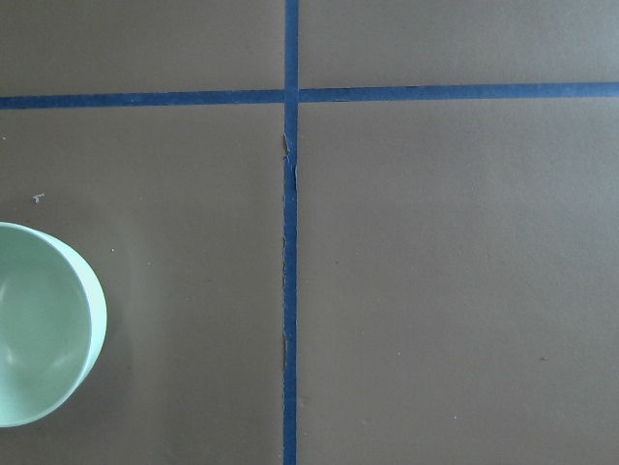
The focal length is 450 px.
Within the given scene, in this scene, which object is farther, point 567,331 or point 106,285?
point 106,285

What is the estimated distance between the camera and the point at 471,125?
32.7 centimetres

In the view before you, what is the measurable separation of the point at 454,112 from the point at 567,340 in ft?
0.607

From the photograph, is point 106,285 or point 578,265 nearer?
point 578,265

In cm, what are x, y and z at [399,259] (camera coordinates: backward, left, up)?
(-33.2, -6.6, -2.1)

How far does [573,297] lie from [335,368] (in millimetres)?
181

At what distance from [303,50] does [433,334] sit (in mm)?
232

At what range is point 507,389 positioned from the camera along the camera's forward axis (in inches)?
12.90

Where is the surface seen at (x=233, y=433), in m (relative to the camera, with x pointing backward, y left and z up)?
(-0.342, 0.059, -0.154)

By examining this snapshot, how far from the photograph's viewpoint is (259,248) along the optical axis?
0.339 m

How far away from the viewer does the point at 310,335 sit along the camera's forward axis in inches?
13.26

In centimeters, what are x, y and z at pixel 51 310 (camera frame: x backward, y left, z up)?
(-34.3, 19.9, -6.1)

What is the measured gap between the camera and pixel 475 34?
0.326m

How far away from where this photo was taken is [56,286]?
34.2cm

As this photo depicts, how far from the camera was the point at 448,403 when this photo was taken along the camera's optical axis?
33.0cm

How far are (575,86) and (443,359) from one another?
0.723 feet

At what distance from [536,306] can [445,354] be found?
0.244ft

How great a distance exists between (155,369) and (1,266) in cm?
13.8

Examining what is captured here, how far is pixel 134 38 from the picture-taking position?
34.3cm

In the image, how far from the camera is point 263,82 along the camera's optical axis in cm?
33.7
